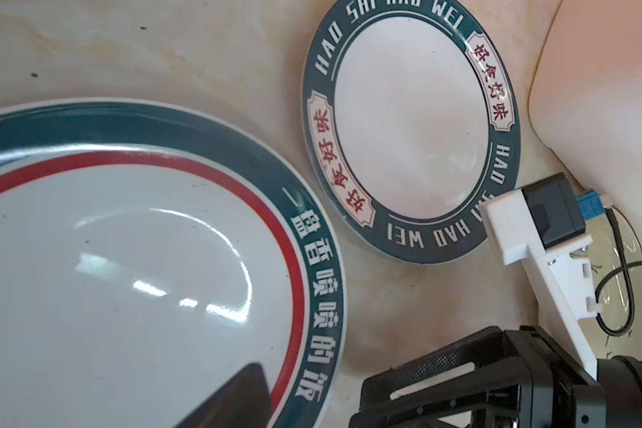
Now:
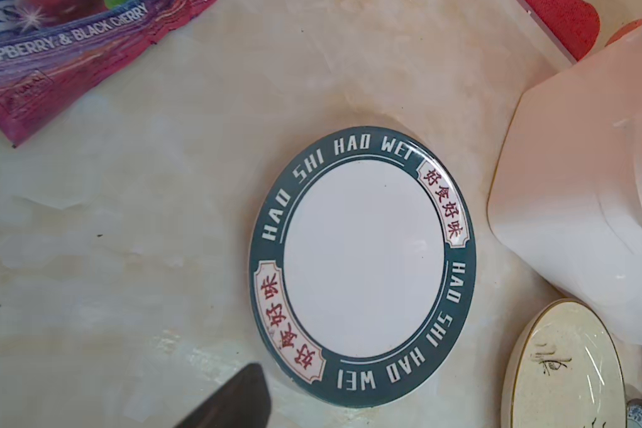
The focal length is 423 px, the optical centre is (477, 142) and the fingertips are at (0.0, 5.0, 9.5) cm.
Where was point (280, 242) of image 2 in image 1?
[331, 78]
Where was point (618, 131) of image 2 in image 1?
out of view
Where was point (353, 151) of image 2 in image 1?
[403, 5]
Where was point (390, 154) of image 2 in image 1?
[439, 18]
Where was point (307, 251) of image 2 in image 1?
[356, 97]
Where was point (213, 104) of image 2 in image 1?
out of view
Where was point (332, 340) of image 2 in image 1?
[381, 193]
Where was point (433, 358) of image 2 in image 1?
[478, 232]
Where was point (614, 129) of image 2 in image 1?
out of view
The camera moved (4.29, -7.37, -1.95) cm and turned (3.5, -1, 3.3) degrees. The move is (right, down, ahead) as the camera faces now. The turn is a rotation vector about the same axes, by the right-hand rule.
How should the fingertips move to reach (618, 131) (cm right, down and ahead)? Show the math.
In image 1: out of view, so can't triangulate
Estimated depth ~ 31.3 cm
Right of the camera = (x - centre x) * depth / focal length = (618 - 477) * 31.3 / 423 = 10.4 cm
Down from the camera = (y - centre y) * depth / focal length = (131 - 142) * 31.3 / 423 = -0.8 cm
From the fingertips = (right, down, depth) - fingertips = (10.4, -0.8, 31.3) - (0.0, 5.0, 9.5) = (10.4, -5.8, 21.8) cm
Between the fingers? no
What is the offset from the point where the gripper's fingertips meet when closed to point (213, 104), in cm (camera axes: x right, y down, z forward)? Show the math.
In image 1: out of view, so can't triangulate
Estimated depth ~ 26.8 cm
Right of the camera = (x - centre x) * depth / focal length = (213 - 477) * 26.8 / 423 = -16.7 cm
Down from the camera = (y - centre y) * depth / focal length = (104 - 142) * 26.8 / 423 = -2.4 cm
From the fingertips = (right, down, depth) - fingertips = (-16.7, -2.4, 26.8) - (0.0, 5.0, 9.5) = (-16.7, -7.4, 17.3) cm
Between the fingers? no
